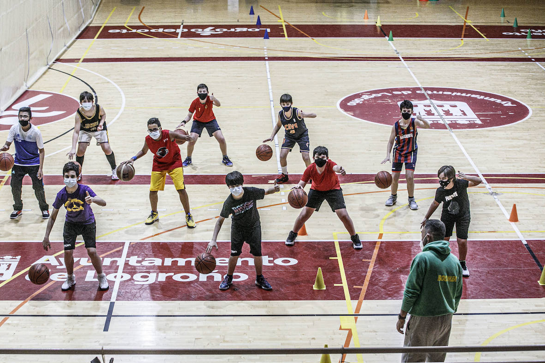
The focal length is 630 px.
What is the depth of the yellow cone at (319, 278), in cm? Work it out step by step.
Endpoints: (319, 267), (319, 289)
Physical size ≈ 35.1 cm
Size in pixels = 289 - 267 = 22 px
Depth = focal length · physical size / size in pixels = 630 · 35.1 / 22 = 1005.1 cm
